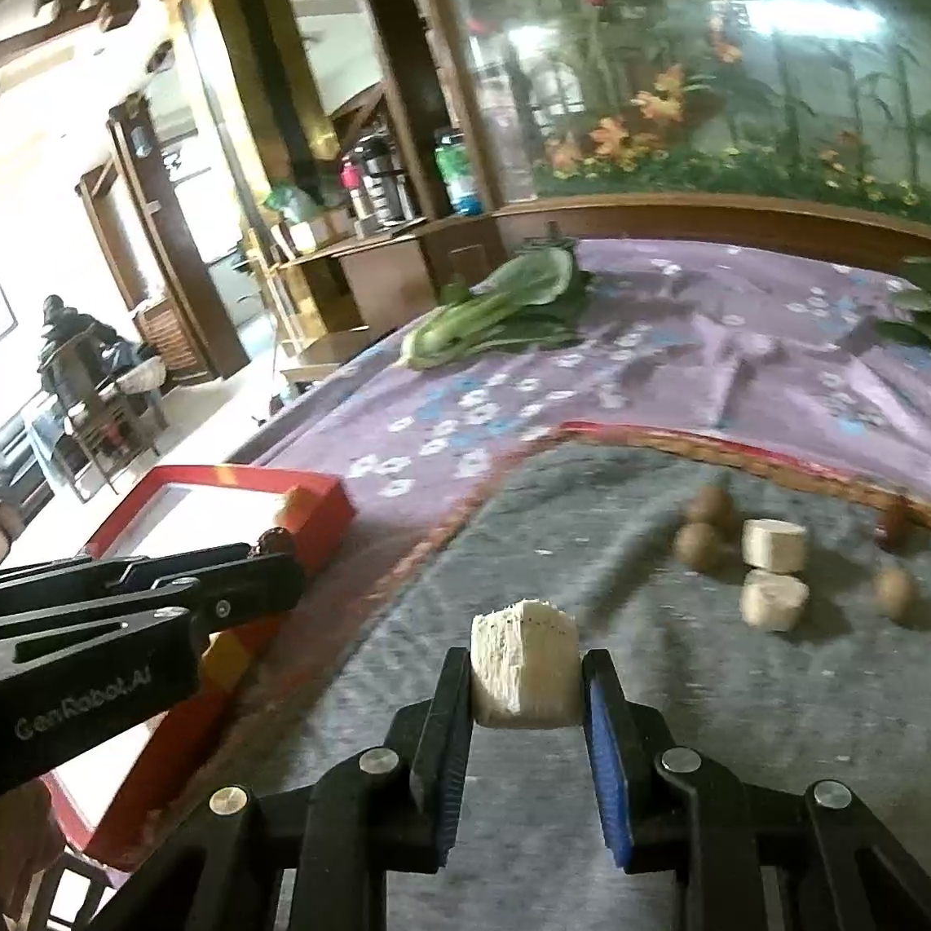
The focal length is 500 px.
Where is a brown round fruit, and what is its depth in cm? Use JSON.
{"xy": [697, 545], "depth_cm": 21.0}
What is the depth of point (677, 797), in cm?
6.9
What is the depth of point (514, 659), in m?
0.109
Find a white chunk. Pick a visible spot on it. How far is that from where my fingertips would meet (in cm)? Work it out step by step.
Where the fingertips would meet: at (523, 677), depth ~ 12.9 cm
White chunk: at (524, 656), depth ~ 10.9 cm
Ahead = object depth - fingertip depth = 10.9 - 12.9 = -2.0 cm
Right of the fingertips ~ 0.0 cm
Down from the fingertips ~ -1.1 cm
Distance = sqrt(ahead**2 + right**2 + down**2) = sqrt((-2.0)**2 + 0.0**2 + (-1.1)**2) = 2.3 cm
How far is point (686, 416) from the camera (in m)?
0.312
